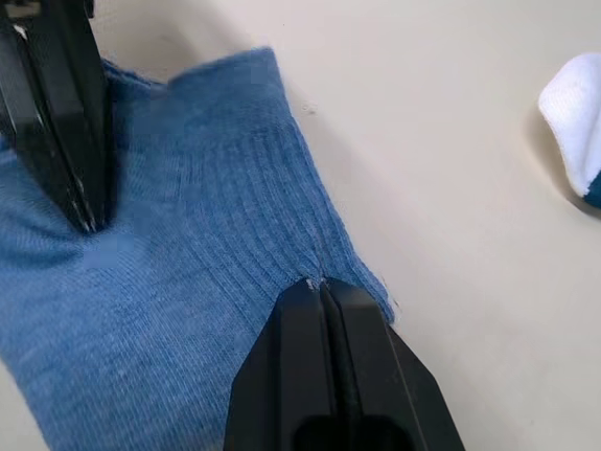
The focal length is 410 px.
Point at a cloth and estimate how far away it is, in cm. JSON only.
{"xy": [122, 329], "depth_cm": 9.1}
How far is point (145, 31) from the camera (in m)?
0.170
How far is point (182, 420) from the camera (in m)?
0.080
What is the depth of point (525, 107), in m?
0.155
